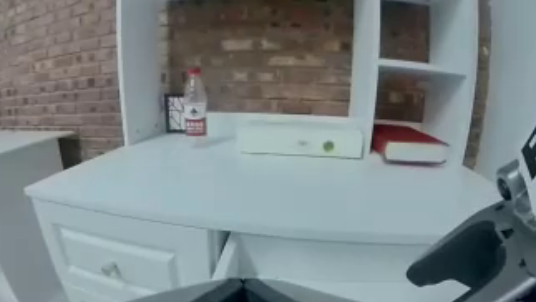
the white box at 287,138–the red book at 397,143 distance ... 0.272 m.
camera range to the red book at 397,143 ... 0.548 m.
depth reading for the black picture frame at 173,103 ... 0.908 m.
